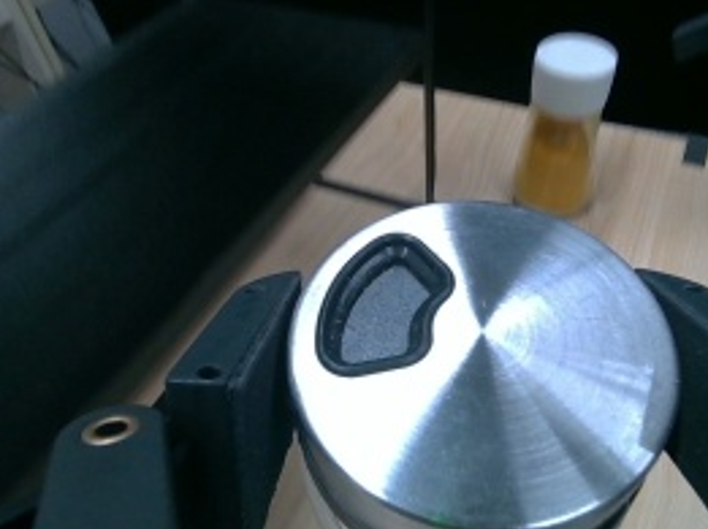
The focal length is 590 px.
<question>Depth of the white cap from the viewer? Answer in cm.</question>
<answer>roughly 50.8 cm</answer>
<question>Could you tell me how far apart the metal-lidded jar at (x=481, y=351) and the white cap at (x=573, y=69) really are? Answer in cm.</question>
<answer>roughly 48.7 cm</answer>
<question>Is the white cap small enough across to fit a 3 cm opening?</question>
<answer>no</answer>
